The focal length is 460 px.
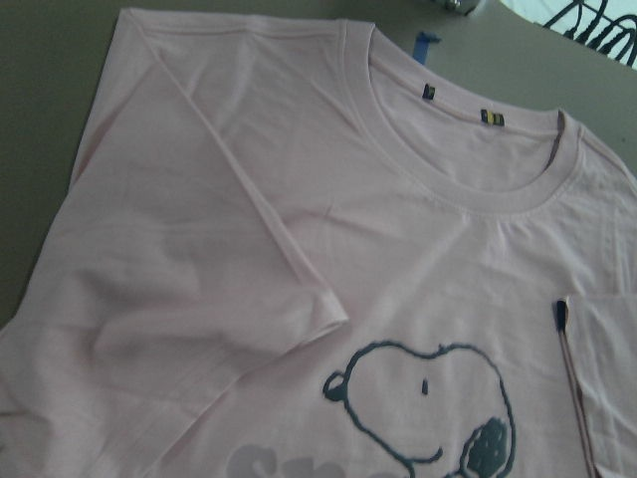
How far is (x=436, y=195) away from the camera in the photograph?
11.71 inches

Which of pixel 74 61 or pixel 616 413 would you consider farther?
pixel 616 413

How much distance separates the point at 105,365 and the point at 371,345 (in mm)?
136

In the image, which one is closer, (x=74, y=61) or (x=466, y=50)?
(x=74, y=61)

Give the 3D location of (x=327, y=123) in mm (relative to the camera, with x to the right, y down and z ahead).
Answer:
(6, -73, 286)

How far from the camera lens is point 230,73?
10.80 inches

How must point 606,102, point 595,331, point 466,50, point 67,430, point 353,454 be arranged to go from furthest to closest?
point 606,102 → point 466,50 → point 595,331 → point 353,454 → point 67,430

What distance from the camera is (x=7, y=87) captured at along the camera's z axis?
0.234 metres

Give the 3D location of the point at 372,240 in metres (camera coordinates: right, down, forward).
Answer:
(0.032, -0.001, 0.276)

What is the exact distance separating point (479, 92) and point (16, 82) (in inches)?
11.30

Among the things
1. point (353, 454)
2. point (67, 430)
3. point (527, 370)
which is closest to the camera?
point (67, 430)

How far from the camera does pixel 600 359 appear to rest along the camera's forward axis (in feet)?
0.996

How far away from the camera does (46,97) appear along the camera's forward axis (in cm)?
23.9

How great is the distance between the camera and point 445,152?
308 millimetres

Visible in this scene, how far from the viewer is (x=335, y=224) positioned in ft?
0.888

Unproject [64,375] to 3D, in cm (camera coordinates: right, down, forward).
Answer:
(-11.5, 6.1, 20.9)

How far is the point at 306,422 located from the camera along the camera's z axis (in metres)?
0.238

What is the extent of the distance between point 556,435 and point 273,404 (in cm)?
17.8

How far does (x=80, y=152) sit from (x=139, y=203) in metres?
0.039

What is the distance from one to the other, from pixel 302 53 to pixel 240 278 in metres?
0.150

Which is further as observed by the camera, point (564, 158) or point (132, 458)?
point (564, 158)

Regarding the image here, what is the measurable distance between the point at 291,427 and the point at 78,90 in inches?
8.21

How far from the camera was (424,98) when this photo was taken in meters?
0.313
